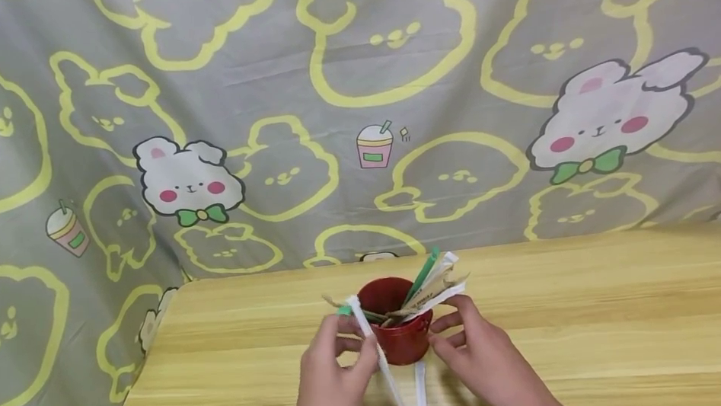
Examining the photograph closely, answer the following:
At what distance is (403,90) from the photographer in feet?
1.627

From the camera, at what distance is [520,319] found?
0.554 metres

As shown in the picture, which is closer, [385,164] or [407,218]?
[385,164]

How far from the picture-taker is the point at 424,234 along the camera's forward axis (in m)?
0.664

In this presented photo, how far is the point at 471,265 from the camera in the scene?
2.176 feet

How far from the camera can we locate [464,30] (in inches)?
17.52

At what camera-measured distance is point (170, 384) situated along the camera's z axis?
53.1cm

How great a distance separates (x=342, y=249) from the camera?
0.684 m

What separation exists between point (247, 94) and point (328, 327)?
0.354m

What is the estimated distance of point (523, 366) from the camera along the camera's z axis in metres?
0.364

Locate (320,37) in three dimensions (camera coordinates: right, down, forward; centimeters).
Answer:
(-5.1, -22.6, 45.6)

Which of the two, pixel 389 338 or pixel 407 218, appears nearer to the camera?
pixel 389 338

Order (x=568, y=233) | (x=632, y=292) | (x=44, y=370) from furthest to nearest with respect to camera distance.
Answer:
(x=568, y=233)
(x=632, y=292)
(x=44, y=370)

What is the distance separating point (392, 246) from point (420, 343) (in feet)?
0.740

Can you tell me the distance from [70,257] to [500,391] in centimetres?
55.5

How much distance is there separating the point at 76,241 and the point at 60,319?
4.76 inches

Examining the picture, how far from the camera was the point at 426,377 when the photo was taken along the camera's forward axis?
49.7 centimetres

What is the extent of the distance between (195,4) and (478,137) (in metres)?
0.411

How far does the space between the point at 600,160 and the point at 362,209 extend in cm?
36.0

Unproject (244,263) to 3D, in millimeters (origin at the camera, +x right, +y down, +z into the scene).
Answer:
(-232, 134, 693)

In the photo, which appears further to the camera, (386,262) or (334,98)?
(386,262)

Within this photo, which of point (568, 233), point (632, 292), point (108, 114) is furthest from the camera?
point (568, 233)

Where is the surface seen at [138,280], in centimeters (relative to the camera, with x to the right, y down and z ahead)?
(-40.3, 15.6, 60.1)
